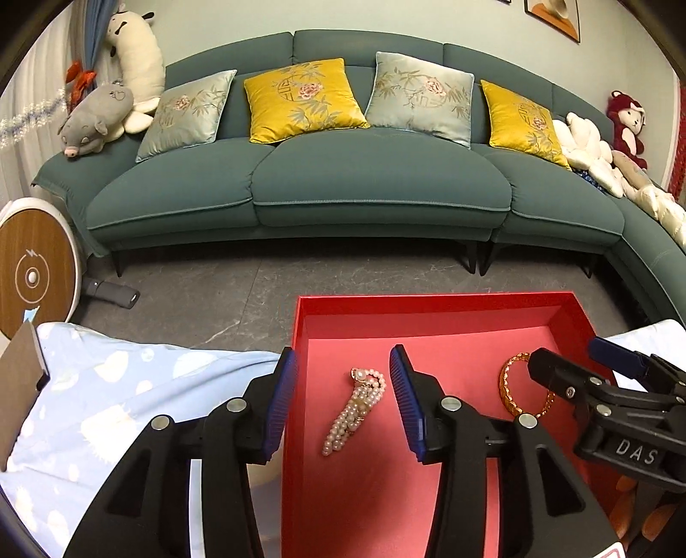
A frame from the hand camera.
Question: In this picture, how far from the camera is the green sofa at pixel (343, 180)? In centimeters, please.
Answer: Roughly 59.3 cm from the viewpoint.

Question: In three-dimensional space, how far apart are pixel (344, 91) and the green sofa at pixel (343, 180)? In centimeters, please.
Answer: Somewhere around 52.5 cm.

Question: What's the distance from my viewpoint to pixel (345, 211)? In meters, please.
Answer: Estimated at 0.620 m.

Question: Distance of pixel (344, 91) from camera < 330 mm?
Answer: no

